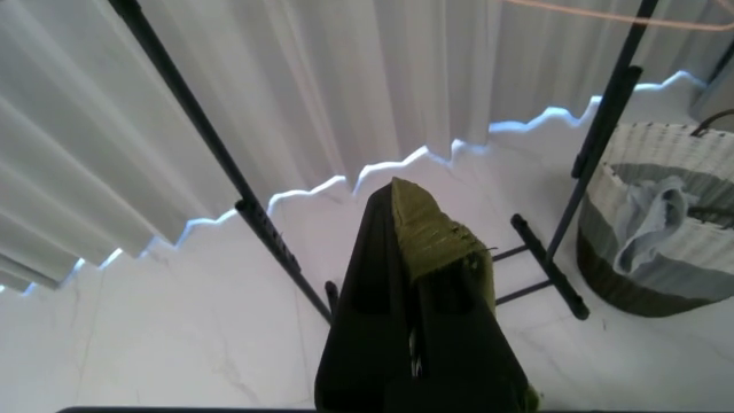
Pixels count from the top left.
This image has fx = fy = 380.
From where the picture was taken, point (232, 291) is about 137.4 cm away.
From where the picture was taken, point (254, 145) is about 137.7 cm away.
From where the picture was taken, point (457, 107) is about 142.1 cm away.
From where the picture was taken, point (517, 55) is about 131.2 cm away.
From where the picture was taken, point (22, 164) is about 112.2 cm away.
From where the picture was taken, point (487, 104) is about 139.3 cm away.
